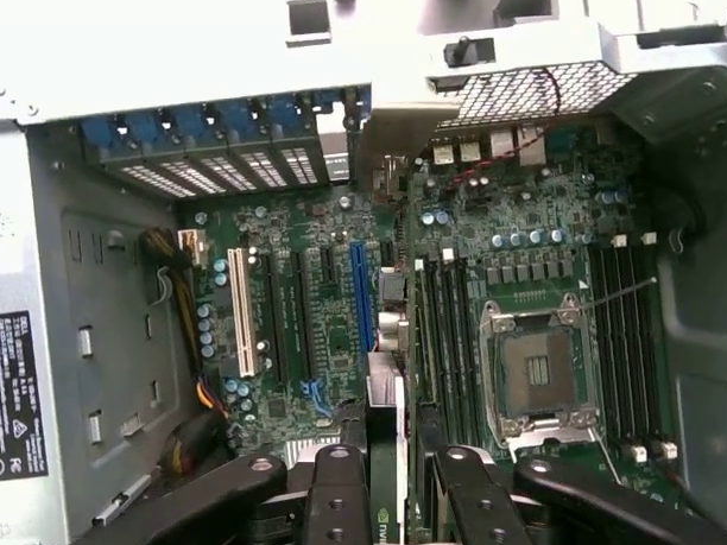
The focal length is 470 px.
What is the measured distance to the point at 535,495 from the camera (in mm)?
95

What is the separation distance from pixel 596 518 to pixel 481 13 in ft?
1.153

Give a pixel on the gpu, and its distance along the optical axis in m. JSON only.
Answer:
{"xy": [391, 392], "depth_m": 0.144}

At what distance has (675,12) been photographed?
351mm

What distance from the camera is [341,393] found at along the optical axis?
322 mm

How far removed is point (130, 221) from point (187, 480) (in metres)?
0.146

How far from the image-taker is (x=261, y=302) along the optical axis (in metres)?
0.322

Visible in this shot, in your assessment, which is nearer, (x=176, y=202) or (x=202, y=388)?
(x=202, y=388)

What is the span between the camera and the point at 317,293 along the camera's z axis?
32.3cm

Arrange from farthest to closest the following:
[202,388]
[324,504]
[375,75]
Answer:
1. [202,388]
2. [375,75]
3. [324,504]

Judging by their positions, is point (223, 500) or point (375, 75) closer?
point (223, 500)

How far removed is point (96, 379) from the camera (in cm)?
21.1

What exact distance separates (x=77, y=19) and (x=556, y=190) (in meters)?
0.368

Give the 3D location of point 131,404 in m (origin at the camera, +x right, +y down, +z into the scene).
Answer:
(-0.120, 0.068, 0.238)

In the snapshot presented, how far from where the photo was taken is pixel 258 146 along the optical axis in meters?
0.223

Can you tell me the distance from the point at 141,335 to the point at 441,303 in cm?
18.9

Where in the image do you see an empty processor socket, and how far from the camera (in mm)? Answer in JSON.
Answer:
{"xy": [539, 367], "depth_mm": 323}

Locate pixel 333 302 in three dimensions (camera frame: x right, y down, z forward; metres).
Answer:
(-0.021, 0.021, 0.323)

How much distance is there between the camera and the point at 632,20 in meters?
0.352
